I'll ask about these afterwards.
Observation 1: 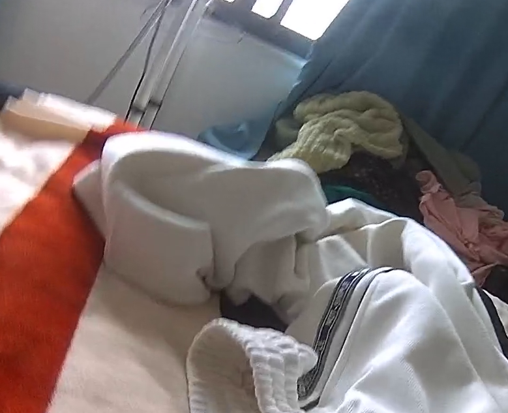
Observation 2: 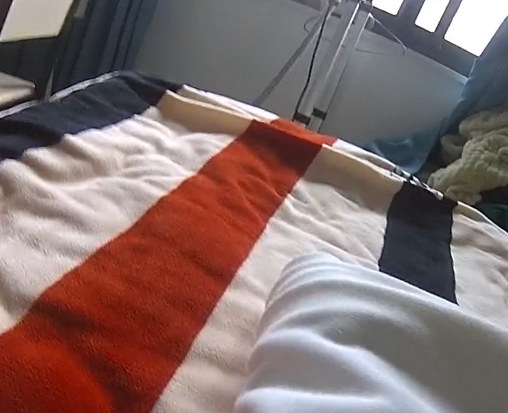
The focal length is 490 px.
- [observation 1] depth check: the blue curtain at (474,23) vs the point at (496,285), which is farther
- the blue curtain at (474,23)
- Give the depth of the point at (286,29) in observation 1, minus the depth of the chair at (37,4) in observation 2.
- 67.2 centimetres
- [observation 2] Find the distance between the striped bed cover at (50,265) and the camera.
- 27.8 centimetres
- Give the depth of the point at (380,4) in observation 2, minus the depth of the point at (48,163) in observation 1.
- 133.6 centimetres
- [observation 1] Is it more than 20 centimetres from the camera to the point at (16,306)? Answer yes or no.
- yes
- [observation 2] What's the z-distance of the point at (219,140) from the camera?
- 62.1 centimetres
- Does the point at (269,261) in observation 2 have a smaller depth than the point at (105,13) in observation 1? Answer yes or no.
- yes
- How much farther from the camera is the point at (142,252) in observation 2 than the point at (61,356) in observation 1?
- 6.9 centimetres
